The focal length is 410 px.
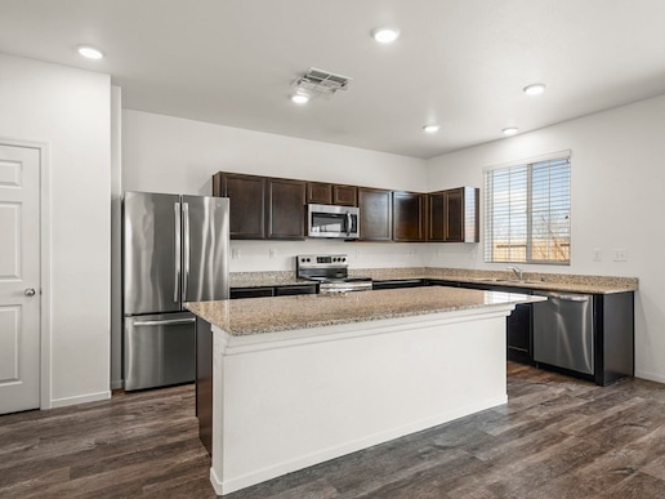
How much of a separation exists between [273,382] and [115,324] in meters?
2.22

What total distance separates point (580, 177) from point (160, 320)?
14.8 feet

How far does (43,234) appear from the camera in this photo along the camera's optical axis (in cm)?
325

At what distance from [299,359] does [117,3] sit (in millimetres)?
2347

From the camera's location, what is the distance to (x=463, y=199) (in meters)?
5.51

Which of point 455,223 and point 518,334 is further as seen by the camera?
point 455,223

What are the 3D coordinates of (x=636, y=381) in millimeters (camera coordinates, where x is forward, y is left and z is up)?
(3846, -2880, -1247)

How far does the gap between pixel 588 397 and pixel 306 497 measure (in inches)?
103

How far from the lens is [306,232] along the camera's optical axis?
4.99 m

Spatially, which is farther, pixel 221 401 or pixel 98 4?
pixel 98 4

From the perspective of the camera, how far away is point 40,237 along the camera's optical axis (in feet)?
10.7

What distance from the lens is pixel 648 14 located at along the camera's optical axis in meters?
2.46

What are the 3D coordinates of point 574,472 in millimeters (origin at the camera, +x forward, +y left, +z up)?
(2244, -1331, -1227)

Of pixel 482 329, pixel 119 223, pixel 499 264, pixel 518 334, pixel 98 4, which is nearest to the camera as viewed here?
pixel 98 4

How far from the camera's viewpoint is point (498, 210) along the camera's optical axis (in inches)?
213

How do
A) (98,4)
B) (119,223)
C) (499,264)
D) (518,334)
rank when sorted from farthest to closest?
(499,264), (518,334), (119,223), (98,4)

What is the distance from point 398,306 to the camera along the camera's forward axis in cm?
252

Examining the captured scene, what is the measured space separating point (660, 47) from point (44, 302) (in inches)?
193

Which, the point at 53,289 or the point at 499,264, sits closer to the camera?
the point at 53,289

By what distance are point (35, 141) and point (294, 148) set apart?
111 inches

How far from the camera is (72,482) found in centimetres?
222

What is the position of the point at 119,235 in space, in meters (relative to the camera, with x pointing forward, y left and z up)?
(3.71, 1.88, 0.13)

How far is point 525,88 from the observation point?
11.9 feet
